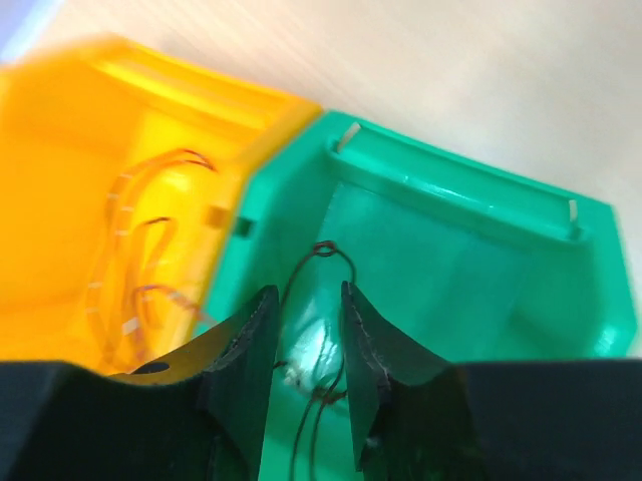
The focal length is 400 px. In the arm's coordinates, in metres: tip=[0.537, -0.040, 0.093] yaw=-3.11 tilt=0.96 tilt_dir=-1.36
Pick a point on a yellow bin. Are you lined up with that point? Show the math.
Yellow bin: pixel (132, 147)
Where the gripper would land if it went straight down: (340, 287)
Error right in the image: about -0.114 m
Error up in the image: about 0.079 m
Image right, in the arm's axes = (cos(yaw), sin(yaw)) = (cos(-3.11), sin(-3.11)) = (-1.000, -0.032)
Image up, in the arm's axes = (-sin(yaw), cos(yaw)) = (0.032, -1.000)
Move = error right * image right + error up * image up = -0.114 * (-1.000, -0.032) + 0.079 * (0.032, -1.000) = (0.117, -0.075) m
Goal = tip + move = (0.537, -0.040) + (0.117, -0.075) = (0.654, -0.115) m
Length of the move = sqrt(0.117^2 + (-0.075)^2) = 0.139 m
Lined up (within 0.02 m)? 0.139 >= 0.02, so no
